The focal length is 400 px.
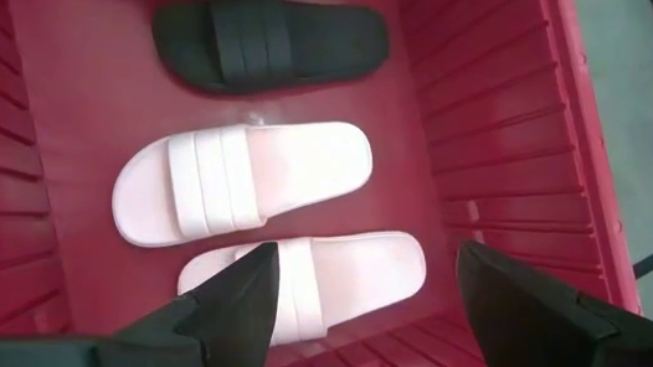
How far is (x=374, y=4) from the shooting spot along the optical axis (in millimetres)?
483

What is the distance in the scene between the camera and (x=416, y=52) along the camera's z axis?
0.467 m

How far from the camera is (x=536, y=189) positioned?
1.156 ft

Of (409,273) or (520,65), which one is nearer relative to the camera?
(520,65)

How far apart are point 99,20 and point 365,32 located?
10.55 inches

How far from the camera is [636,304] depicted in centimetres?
30.0

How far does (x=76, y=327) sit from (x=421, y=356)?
1.024 ft

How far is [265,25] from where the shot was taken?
1.268 feet

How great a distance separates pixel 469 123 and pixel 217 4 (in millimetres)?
272

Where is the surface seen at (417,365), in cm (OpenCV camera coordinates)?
(8.4, 16.6, 36.7)

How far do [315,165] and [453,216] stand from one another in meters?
0.175

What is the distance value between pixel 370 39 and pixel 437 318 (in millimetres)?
322

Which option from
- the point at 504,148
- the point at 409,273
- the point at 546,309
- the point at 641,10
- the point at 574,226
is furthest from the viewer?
the point at 641,10

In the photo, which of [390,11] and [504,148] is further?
[390,11]

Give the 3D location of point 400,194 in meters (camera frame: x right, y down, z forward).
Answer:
(0.086, 0.012, 0.473)

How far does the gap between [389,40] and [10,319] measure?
1.406ft

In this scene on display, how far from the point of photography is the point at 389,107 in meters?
0.478

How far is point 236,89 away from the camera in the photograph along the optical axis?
1.313ft

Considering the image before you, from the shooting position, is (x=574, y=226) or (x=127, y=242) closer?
(x=574, y=226)

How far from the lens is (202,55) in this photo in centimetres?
39.3

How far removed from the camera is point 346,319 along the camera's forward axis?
1.331 ft

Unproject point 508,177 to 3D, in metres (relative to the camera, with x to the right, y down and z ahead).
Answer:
(0.172, -0.005, 0.380)

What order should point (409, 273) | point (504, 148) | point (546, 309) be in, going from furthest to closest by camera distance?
point (409, 273) → point (504, 148) → point (546, 309)
